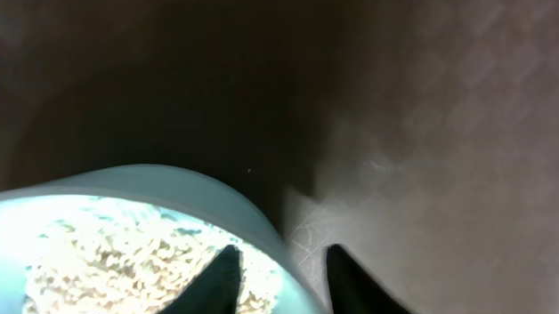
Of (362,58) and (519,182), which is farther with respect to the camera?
(519,182)

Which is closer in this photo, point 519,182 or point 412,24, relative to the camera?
point 412,24

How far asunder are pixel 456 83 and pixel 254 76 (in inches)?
2.87

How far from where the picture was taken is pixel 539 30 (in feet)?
0.33

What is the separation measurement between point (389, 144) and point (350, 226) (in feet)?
0.12

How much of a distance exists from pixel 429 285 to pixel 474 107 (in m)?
0.08

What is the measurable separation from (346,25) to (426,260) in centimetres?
10.5

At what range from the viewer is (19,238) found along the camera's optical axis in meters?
0.10

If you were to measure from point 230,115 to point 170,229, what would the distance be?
45mm

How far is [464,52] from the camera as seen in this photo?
3.96 inches

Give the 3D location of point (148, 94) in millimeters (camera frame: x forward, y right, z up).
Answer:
(97, -44, 21)

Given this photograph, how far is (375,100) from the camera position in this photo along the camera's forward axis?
10.4cm

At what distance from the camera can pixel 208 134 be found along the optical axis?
103 millimetres

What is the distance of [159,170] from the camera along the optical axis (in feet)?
0.34

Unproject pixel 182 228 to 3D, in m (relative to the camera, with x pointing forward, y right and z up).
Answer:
(0.102, -0.034, -0.025)

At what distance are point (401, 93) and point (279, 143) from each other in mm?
48

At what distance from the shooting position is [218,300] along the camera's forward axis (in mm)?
74

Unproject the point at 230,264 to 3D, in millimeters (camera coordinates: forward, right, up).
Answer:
(84, -14, -31)

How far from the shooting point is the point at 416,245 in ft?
0.41

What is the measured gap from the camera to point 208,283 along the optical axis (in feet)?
0.23
